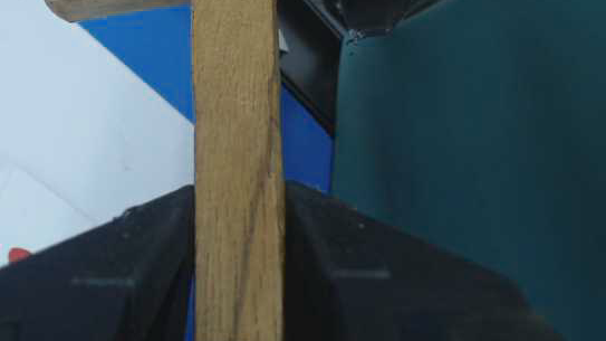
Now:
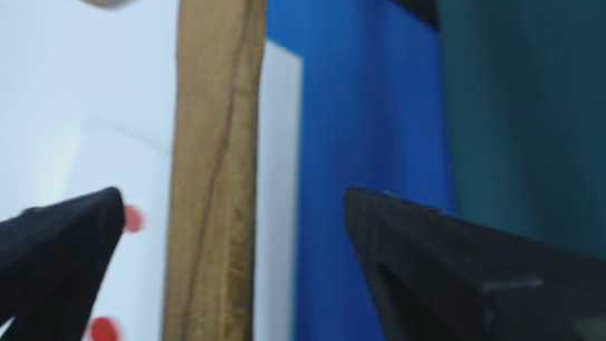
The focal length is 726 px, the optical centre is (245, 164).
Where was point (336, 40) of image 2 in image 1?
hidden
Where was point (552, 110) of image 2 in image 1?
[431, 225]
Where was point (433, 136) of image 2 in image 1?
hidden
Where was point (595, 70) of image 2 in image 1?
[473, 196]
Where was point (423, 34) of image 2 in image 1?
[321, 136]
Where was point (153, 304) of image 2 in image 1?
out of view
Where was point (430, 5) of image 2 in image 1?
[330, 111]
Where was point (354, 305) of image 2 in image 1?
out of view
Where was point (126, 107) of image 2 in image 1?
[39, 153]
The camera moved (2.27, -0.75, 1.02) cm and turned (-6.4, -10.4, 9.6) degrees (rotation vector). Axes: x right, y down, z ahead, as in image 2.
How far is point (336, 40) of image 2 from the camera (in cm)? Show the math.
Match in image 1: hidden, so can't triangulate
Estimated depth ≈ 55.6 cm
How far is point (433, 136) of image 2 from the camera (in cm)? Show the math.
Match in image 1: hidden, so can't triangulate
Estimated depth ≈ 56.4 cm
